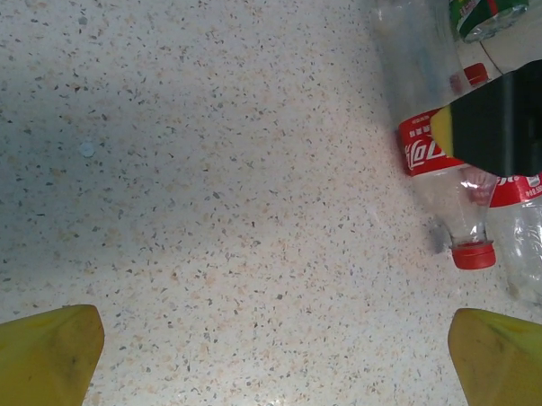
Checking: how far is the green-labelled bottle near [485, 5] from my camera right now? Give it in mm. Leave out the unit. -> 331
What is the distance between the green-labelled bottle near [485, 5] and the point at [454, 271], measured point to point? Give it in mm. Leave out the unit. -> 256
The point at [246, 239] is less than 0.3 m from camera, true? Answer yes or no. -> Yes
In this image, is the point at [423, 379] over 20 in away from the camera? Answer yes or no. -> No
